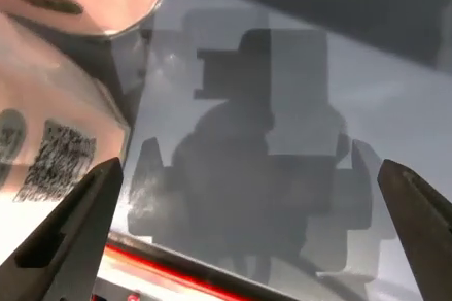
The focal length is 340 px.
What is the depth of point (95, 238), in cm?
10.1
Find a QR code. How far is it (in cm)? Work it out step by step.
Position in the image: (58, 169)
Edges: (44, 200), (73, 129)
Apparent size = √((73 - 44)² + (200 - 129)²) = 77 px
Physical size ≈ 2.6 cm
Depth = focal length · physical size / apparent size = 340 · 2.6 / 77 = 11.5 cm
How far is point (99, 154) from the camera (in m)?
0.135
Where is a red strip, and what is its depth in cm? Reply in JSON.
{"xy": [115, 254], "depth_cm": 17.1}
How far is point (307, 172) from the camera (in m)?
0.170
